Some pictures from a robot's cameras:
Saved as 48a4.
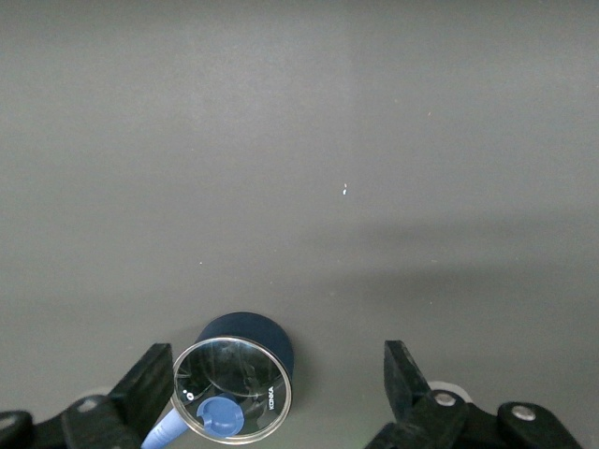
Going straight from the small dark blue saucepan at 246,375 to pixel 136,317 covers 0.203 m.
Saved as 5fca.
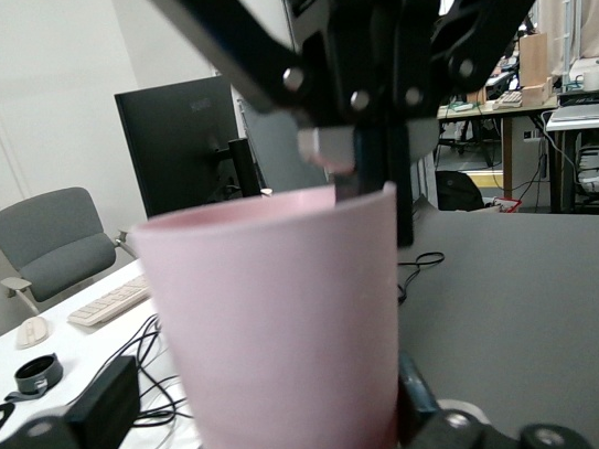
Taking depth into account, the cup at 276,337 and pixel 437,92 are 0.090 m apart.
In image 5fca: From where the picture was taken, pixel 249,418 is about 0.105 m away.
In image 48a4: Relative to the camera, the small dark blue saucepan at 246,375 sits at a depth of 0.530 m.
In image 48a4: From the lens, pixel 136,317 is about 0.575 m away.
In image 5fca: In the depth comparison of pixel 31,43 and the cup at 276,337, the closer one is the cup at 276,337.
